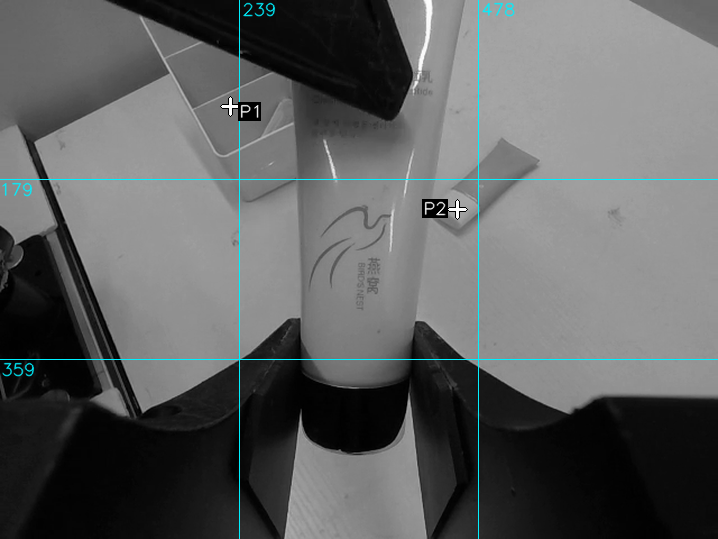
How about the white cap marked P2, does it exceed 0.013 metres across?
yes

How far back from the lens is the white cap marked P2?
approximately 0.399 metres

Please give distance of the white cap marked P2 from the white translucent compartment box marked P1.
approximately 0.227 metres

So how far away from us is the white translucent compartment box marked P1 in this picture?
approximately 0.404 metres

